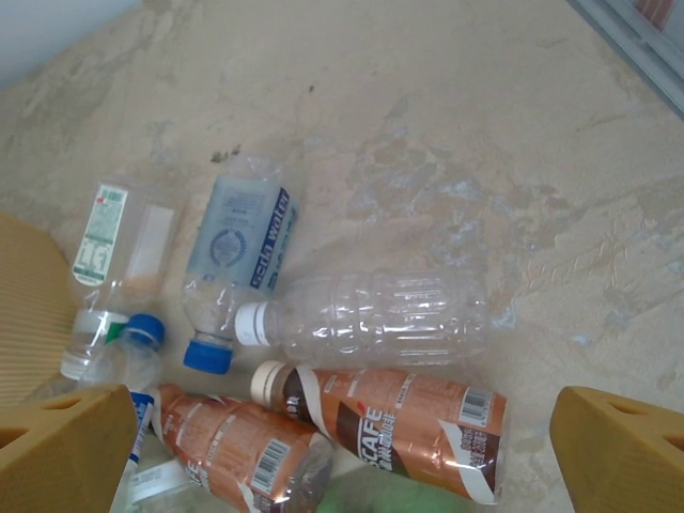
estimated depth of the brown-labelled bottle at (395, 422): 0.229 m
distance the brown-labelled bottle at (395, 422) to pixel (230, 369): 0.150 m
pixel (68, 339) observed depth: 0.354 m
estimated depth of pixel (230, 369): 0.324 m
pixel (530, 384) / pixel (122, 32) distance: 0.557 m
measured depth of pixel (528, 394): 0.267 m
pixel (122, 32) range from camera: 0.490 m
